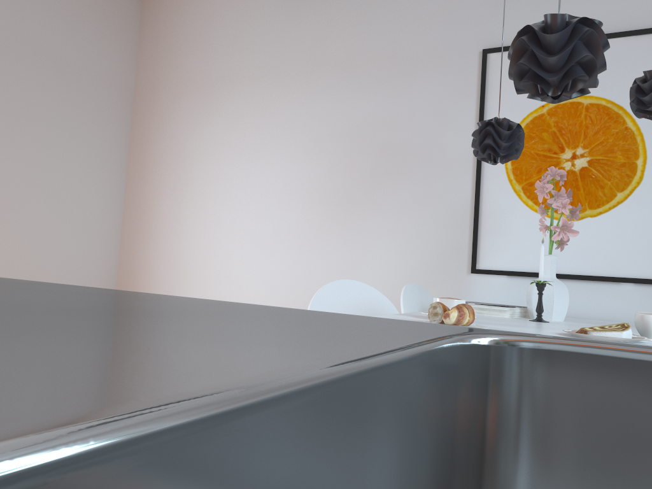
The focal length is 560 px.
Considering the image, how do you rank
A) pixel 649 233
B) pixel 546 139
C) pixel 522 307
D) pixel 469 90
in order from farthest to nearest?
1. pixel 469 90
2. pixel 546 139
3. pixel 649 233
4. pixel 522 307

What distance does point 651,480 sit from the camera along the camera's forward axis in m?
0.20

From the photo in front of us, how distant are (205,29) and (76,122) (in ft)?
3.17

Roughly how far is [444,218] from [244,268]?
1.17 metres

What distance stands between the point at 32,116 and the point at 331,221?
1749mm

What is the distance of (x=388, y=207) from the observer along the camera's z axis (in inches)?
111

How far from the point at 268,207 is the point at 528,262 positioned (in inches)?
55.3

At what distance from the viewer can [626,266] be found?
7.53 feet

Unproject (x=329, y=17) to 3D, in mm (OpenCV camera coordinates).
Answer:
(111, -1205, 3082)

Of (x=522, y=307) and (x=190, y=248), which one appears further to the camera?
(x=190, y=248)

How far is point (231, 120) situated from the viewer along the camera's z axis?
3.34 m

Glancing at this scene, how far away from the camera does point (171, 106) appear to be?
3.58 metres

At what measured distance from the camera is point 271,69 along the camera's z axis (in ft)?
10.6

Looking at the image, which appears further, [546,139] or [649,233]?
[546,139]

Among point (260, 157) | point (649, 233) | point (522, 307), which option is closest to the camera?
point (522, 307)

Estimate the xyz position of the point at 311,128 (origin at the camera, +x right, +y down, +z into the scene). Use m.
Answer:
(0.01, -0.60, 3.07)

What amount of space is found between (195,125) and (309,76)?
2.67ft

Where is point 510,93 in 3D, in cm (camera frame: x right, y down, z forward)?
(92, -66, 257)

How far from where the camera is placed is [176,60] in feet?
11.8

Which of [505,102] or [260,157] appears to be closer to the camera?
[505,102]

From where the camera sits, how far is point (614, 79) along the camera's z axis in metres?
2.38

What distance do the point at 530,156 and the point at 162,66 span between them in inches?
93.1

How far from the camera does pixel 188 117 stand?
3.50 metres
